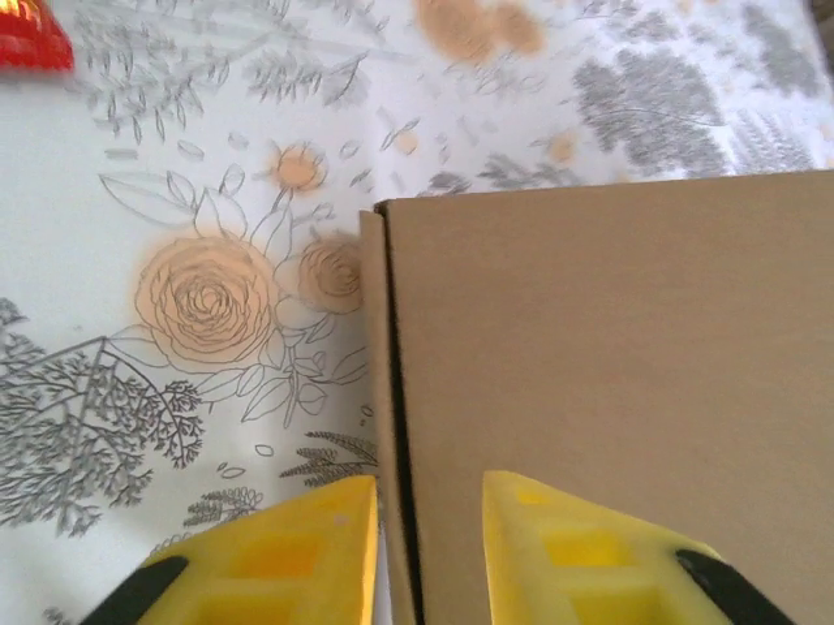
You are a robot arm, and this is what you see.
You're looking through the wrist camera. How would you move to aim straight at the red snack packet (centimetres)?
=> Lining the jaws up with the red snack packet requires a translation of 10.2 centimeters left and 7.9 centimeters up.
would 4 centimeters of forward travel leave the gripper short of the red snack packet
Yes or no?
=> Yes.
